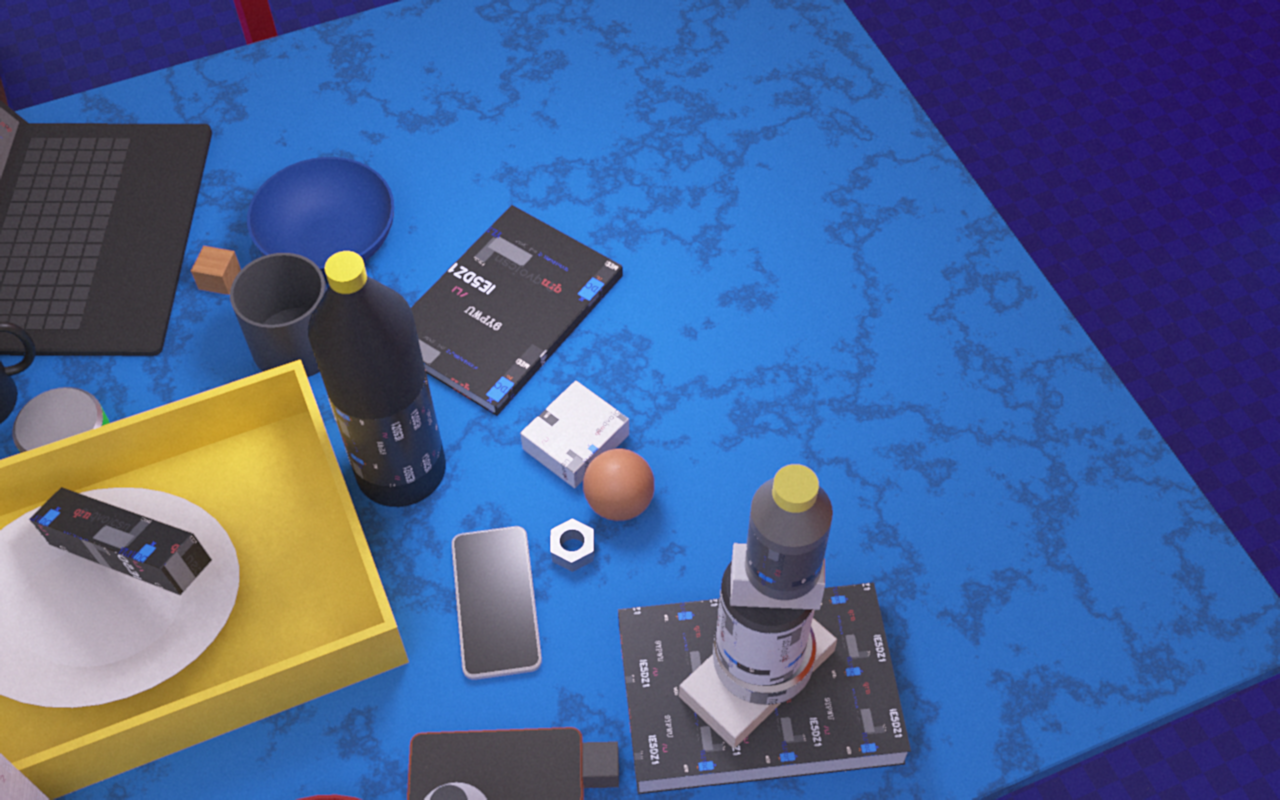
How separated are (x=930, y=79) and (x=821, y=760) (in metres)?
1.84

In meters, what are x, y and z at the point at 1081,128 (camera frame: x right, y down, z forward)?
(0.811, -0.499, 2.710)

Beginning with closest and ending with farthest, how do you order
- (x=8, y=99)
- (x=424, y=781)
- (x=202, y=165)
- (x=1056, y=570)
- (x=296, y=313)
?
(x=424, y=781) → (x=1056, y=570) → (x=296, y=313) → (x=202, y=165) → (x=8, y=99)

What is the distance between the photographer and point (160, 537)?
1260mm

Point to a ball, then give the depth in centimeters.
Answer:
[619, 484], 134.0 centimeters

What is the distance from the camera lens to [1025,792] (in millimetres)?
2031

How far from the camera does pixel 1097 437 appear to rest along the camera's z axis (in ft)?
4.71

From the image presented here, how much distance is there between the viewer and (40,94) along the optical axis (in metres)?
2.78

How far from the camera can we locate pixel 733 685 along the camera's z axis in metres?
1.21

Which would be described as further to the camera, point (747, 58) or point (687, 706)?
point (747, 58)

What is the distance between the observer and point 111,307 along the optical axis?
1.52 metres

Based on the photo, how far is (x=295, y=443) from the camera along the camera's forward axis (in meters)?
1.44

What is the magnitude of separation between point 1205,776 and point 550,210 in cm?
122.3

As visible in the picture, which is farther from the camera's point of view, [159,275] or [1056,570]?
[159,275]

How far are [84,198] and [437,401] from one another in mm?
475

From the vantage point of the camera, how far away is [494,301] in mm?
1511

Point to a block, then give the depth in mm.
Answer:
(600, 764), 1230 mm

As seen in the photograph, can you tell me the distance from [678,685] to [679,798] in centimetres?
9.4

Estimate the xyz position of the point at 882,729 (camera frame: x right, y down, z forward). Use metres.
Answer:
(0.204, 0.277, 1.242)
